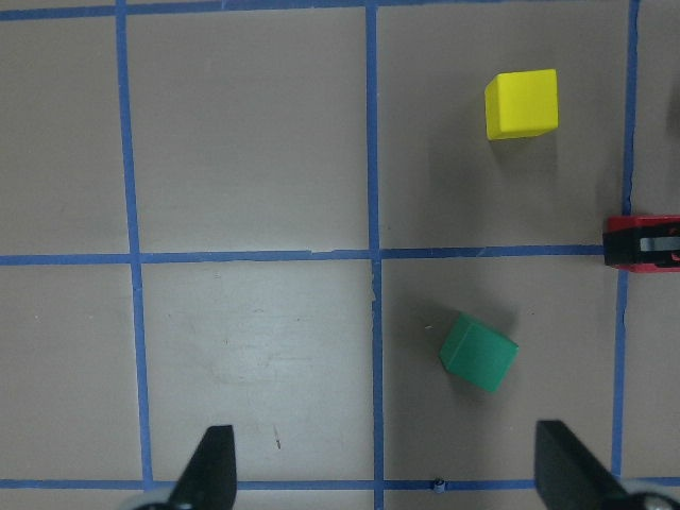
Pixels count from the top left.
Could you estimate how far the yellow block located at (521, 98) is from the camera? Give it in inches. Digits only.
16.3

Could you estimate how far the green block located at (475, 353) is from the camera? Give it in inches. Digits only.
17.1

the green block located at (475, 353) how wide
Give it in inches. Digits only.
2.4

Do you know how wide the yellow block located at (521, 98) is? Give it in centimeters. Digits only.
5.9

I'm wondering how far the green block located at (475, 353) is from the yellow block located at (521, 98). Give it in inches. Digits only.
8.7

